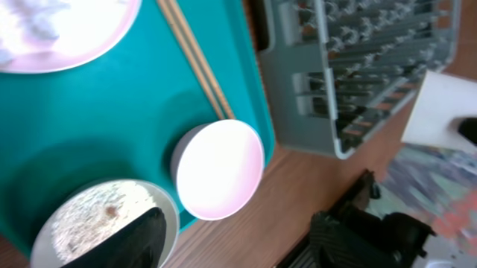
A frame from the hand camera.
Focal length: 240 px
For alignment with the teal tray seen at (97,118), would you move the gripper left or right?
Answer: left
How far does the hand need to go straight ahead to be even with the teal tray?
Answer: 149 millimeters
